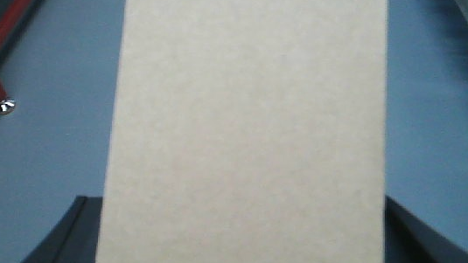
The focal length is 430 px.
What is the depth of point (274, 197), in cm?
7.7
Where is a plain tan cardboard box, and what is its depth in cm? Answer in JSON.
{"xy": [250, 111], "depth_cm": 7.9}
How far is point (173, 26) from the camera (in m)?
0.082
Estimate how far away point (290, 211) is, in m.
0.077
